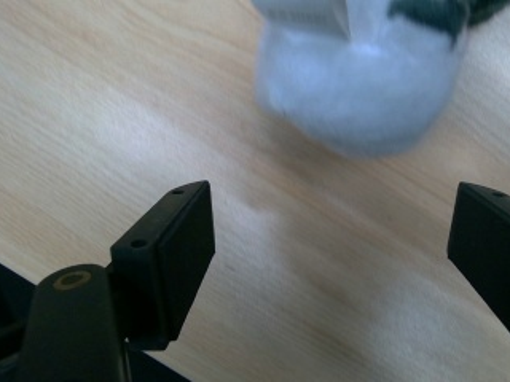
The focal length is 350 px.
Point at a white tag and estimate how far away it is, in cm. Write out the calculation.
Pixel: (306, 18)
Endpoints: (268, 19), (346, 19)
Size in the image = 346 - 268 = 78 px
Actual size ≈ 1.5 cm
Depth = focal length * actual size / size in the image = 350 * 1.5 / 78 = 6.7 cm
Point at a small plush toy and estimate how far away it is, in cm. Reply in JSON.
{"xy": [357, 85], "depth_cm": 7.3}
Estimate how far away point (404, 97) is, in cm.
7.6
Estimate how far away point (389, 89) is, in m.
0.074
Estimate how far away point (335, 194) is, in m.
0.128
